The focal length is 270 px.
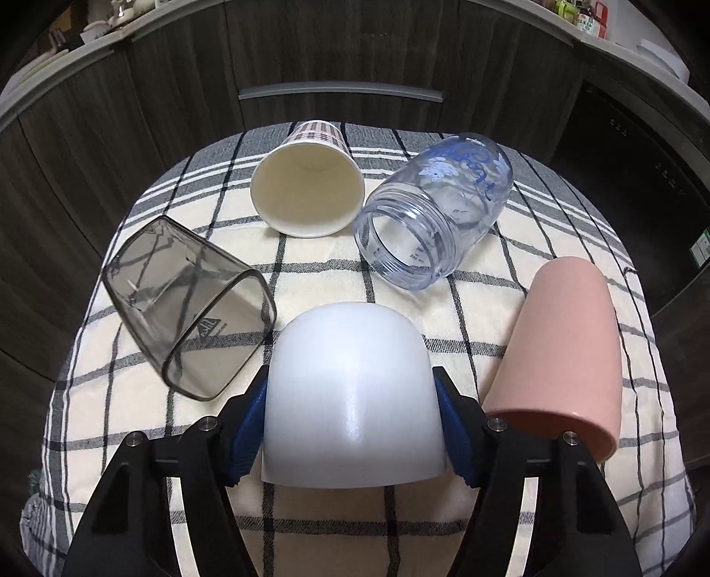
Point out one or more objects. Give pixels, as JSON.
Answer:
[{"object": "checked cloth", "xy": [533, 511]}]

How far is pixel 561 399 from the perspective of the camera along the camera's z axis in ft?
0.231

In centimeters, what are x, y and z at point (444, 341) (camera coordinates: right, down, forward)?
(5.4, 2.3, 15.1)

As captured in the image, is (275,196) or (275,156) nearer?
(275,156)

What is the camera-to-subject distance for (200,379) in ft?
0.364

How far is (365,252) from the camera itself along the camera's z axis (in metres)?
0.177

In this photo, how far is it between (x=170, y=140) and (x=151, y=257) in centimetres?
95.6

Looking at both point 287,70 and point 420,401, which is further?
point 287,70

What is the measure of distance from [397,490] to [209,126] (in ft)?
3.234

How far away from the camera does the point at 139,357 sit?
0.136m

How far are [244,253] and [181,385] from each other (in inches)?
4.33

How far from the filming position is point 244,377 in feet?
0.453

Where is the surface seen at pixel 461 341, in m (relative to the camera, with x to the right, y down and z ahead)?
(0.065, 0.024, 0.151)

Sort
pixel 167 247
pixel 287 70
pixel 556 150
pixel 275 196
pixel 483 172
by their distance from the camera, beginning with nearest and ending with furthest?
pixel 167 247
pixel 483 172
pixel 275 196
pixel 287 70
pixel 556 150

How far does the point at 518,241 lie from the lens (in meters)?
0.196

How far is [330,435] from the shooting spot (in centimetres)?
6.5

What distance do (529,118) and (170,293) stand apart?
93.6 centimetres

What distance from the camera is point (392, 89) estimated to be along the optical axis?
573 mm
